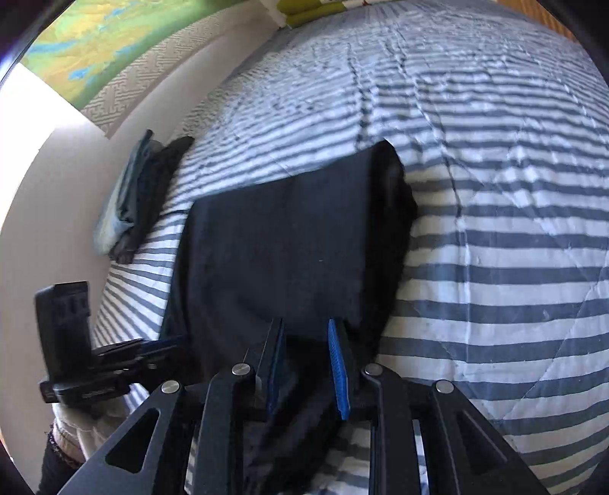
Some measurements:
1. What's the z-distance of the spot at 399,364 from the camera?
It's roughly 11.2 cm from the lens.
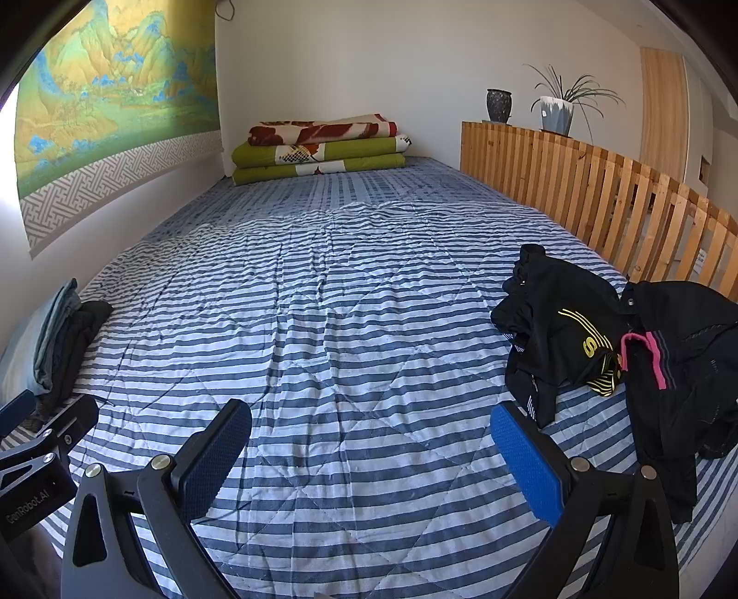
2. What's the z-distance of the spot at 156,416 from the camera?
It's roughly 24.2 cm from the lens.
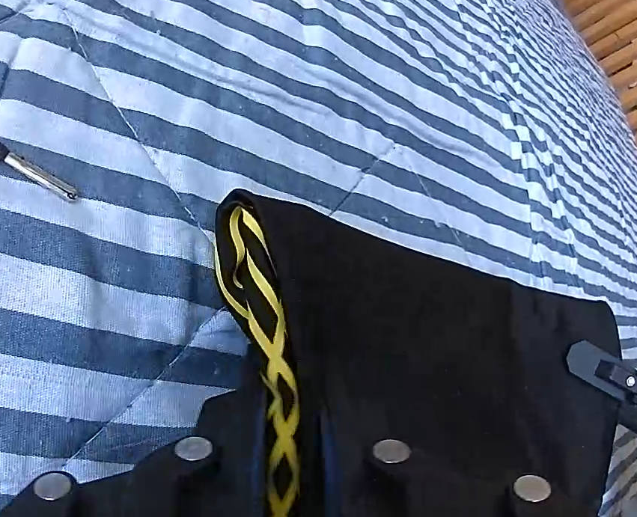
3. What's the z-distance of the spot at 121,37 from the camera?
It's roughly 14.5 cm from the lens.
